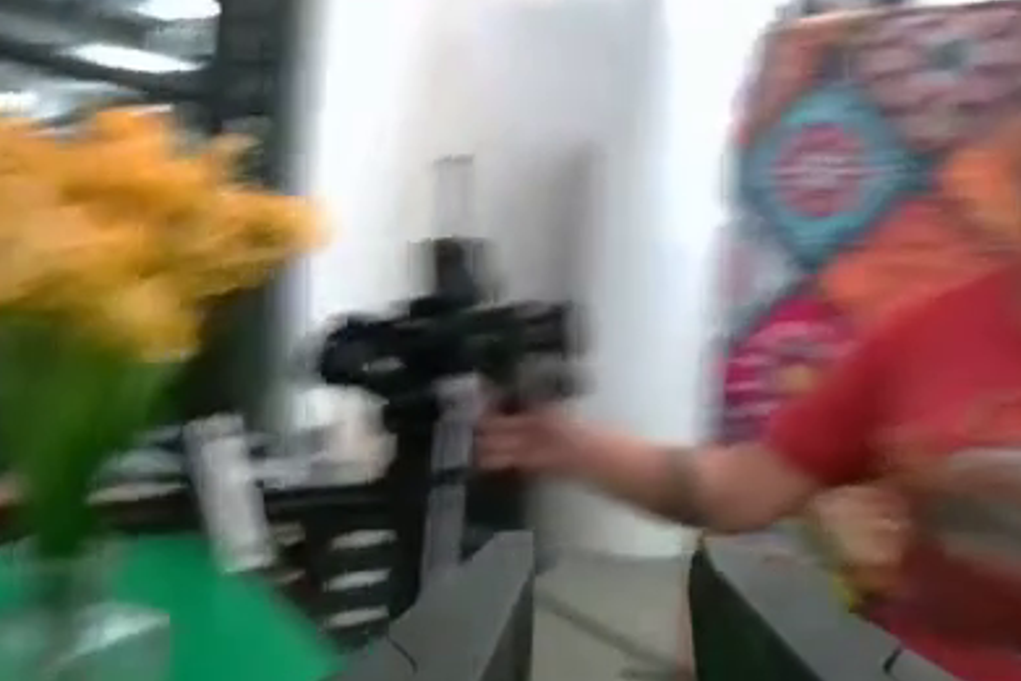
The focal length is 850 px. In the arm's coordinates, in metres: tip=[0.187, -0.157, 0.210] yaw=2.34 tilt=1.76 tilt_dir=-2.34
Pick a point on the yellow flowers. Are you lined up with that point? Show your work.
Yellow flowers: pixel (71, 220)
Going straight down, the gripper lands: below the picture
Gap right in the picture ≈ -0.157 m
Gap up in the picture ≈ 0.162 m
Picture right, in the arm's axes = (cos(yaw), sin(yaw)) = (cos(2.34), sin(2.34)) = (-0.696, 0.718)
Picture up, in the arm's axes = (-sin(yaw), cos(yaw)) = (-0.718, -0.696)
Move = gap right × picture right + gap up × picture up = -0.157 × (-0.696, 0.718) + 0.162 × (-0.718, -0.696) = (-0.007, -0.225) m
Goal = tip + move = (0.187, -0.157) + (-0.007, -0.225) = (0.180, -0.382) m
Distance to move = √((-0.007)² + (-0.225)²) = 0.225 m
Lined up (within 0.02 m)? 0.225 ≥ 0.02, so no
